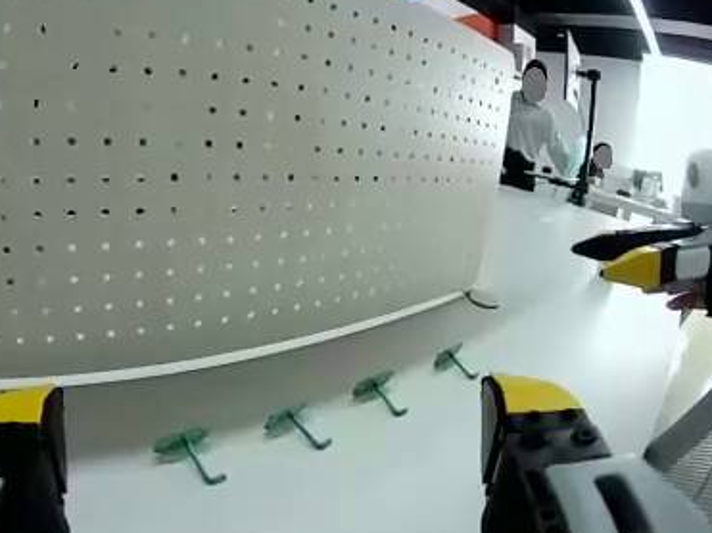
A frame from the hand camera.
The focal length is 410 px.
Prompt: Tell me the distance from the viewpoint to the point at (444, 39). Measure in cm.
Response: 40.5 centimeters.

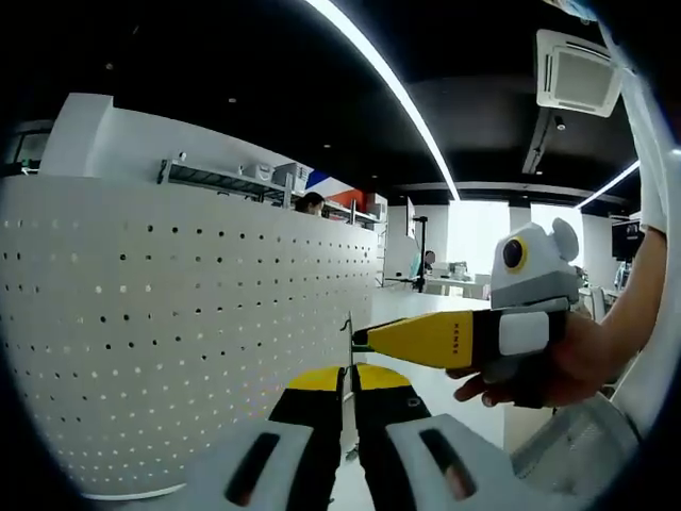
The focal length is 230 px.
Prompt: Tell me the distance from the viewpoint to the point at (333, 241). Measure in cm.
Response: 35.7 centimeters.

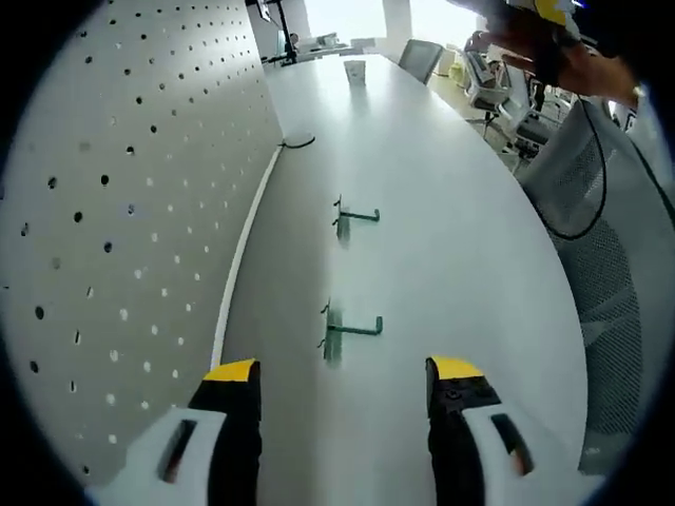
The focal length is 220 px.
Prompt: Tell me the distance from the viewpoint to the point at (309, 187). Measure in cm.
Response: 26.0 centimeters.

